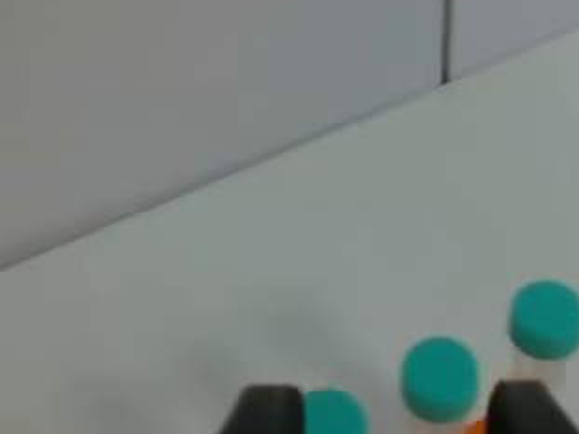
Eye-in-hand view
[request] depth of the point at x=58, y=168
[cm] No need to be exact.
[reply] 49cm
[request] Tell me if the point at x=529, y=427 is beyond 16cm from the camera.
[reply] no
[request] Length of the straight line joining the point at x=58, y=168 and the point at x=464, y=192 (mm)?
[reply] 180mm
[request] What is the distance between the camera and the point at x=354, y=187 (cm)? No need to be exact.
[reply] 52cm
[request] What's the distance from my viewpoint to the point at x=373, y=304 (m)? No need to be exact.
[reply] 0.47m
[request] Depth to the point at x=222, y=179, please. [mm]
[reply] 531mm
